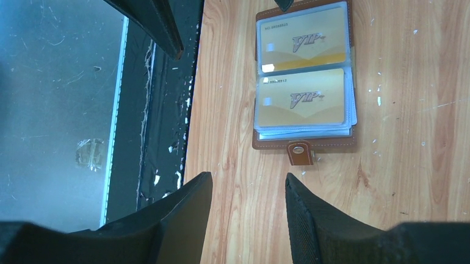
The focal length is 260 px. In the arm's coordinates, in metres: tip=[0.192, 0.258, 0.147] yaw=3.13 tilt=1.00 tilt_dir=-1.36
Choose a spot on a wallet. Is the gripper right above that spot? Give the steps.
Wallet: pixel (301, 147)
Going straight down, the gripper lands at: (293, 174)
Offset right in the picture ≈ 0.013 m
Offset up in the picture ≈ 0.027 m
Picture right, in the arm's axes = (cos(yaw), sin(yaw)) = (cos(3.13), sin(3.13)) = (-1.000, 0.012)
Picture up, in the arm's axes = (-sin(yaw), cos(yaw)) = (-0.012, -1.000)
Move = offset right * picture right + offset up * picture up = 0.013 * (-1.000, 0.012) + 0.027 * (-0.012, -1.000) = (-0.013, -0.027) m
New position = tip + move = (0.192, 0.258) + (-0.013, -0.027) = (0.179, 0.231) m
Distance to move = sqrt((-0.013)^2 + (-0.027)^2) = 0.030 m
Lined up (within 0.02 m)? 0.030 >= 0.02, so no
